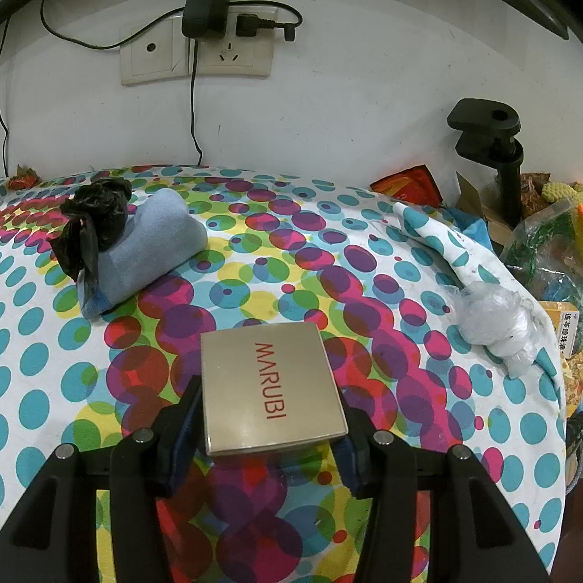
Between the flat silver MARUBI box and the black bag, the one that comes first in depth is the flat silver MARUBI box.
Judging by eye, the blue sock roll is 15.1 centimeters from the camera.
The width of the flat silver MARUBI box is 4.3 centimeters.
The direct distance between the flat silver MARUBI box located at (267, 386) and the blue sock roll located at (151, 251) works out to 11.0 centimeters.
